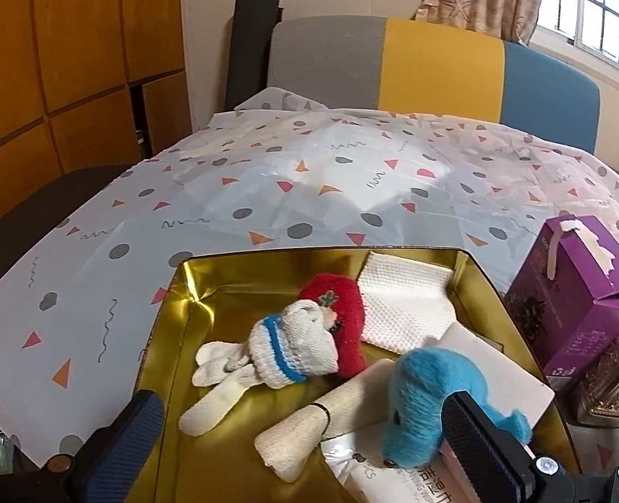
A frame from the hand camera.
1. Where along the depth axis is the surface at column 407, row 416, counting from the camera? (in inches)
5.9 in, roughly.
2. The surface at column 287, row 407 is how far from the camera? (in inches)
I'd estimate 8.8 in.
3. Which of the two, the surface at column 395, row 329 or the surface at column 517, row 339, is further from the camera?
The surface at column 395, row 329 sits farther back.
4. closer to camera: the surface at column 170, row 117 or the surface at column 538, row 447?
The closer one is the surface at column 538, row 447.
5. I want to know how far the surface at column 255, row 129 is from the camera. (in inches)
Somewhere near 32.4 in.
6. Distance between the surface at column 517, row 339 and the surface at column 170, row 117 please
(in inches)
They're about 57.4 in apart.
